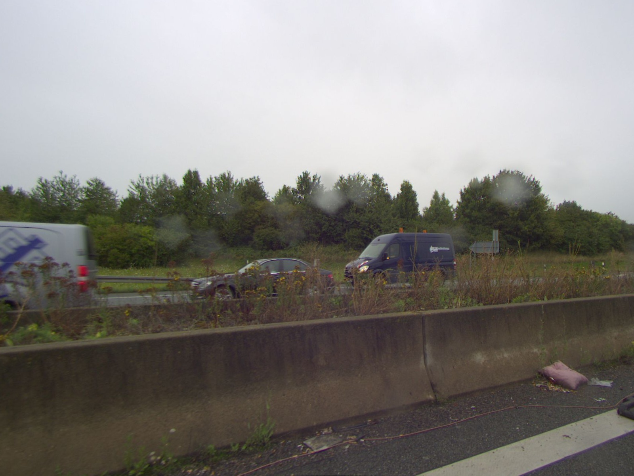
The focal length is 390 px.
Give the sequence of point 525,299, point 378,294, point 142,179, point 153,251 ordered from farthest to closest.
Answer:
point 142,179
point 153,251
point 525,299
point 378,294

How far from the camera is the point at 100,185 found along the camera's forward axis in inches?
2542

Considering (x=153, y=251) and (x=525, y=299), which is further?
(x=153, y=251)

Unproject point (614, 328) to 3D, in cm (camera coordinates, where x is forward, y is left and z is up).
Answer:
(524, -419, -122)

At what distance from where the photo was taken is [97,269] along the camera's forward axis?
249 inches

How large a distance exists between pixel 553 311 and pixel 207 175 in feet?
183

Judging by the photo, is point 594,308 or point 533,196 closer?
point 594,308

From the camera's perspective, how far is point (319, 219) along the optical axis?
5229 cm

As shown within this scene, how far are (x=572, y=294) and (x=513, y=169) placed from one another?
5543cm

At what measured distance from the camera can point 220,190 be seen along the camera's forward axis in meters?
54.0

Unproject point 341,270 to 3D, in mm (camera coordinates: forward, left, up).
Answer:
(5085, -323, -413)

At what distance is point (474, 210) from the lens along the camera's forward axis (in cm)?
5189

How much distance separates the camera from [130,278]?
21.3ft

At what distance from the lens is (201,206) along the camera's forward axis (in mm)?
52776

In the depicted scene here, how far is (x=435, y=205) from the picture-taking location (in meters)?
55.8

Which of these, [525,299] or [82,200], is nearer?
[525,299]

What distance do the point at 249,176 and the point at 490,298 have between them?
2446 inches

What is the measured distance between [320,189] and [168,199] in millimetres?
22114

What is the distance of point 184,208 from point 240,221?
890 cm

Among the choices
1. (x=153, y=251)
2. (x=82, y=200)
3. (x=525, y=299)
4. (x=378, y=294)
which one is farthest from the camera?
(x=82, y=200)

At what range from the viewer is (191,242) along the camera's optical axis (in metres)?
7.05

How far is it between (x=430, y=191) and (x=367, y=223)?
42.2 feet

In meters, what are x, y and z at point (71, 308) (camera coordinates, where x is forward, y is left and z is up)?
(6.16, 3.71, -1.03)
